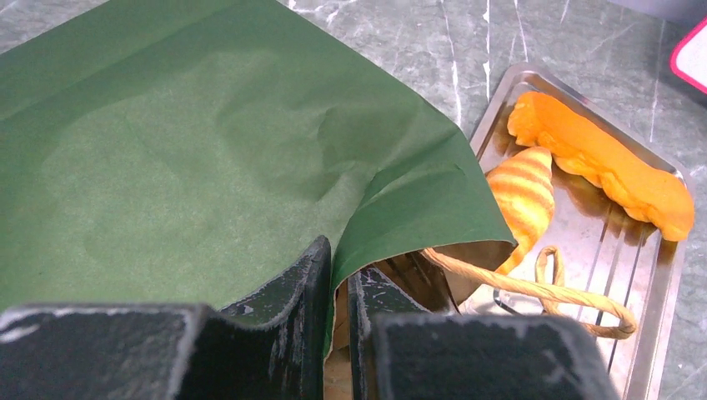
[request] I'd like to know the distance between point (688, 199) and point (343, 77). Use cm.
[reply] As the crow flies, point (688, 199) to point (343, 77) is 38.3 centimetres.
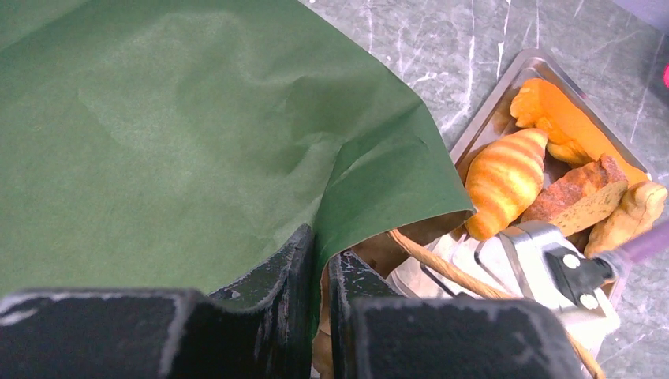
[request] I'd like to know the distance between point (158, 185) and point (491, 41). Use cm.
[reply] As the crow flies, point (158, 185) to point (491, 41) is 38.6 centimetres.
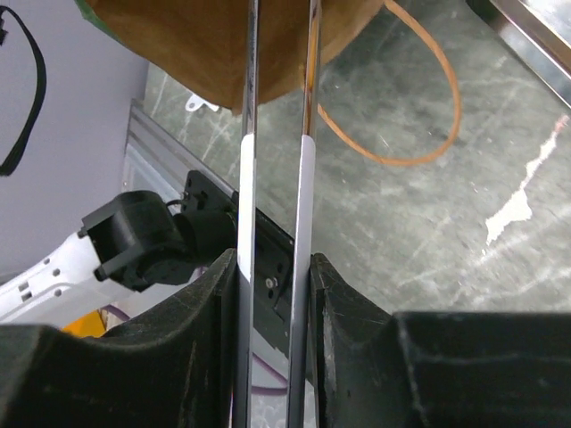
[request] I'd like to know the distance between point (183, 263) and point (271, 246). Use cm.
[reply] As the crow flies, point (183, 263) to point (271, 246) is 8.9 centimetres.
